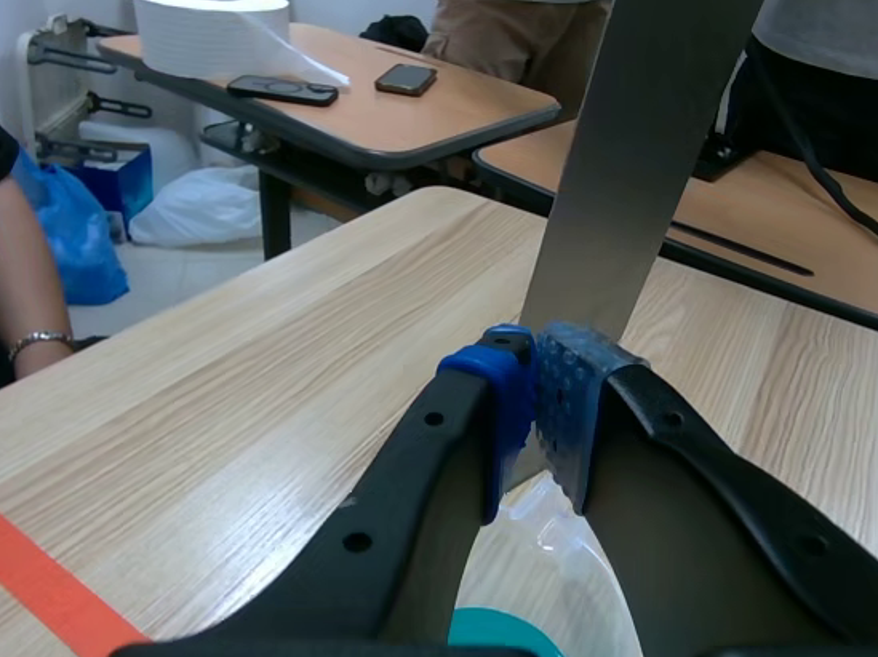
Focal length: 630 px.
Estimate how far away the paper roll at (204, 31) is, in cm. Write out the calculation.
Actual size ≈ 22.1 cm
Edge pixels: (139, 31), (288, 31)
Apparent size = 288 - 139 = 149 px
Distance from the camera = focal length × actual size / apparent size = 630 × 22.1 / 149 = 93.4 cm
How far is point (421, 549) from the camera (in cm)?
7.0
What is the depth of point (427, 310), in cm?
50.5
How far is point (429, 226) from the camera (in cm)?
63.1
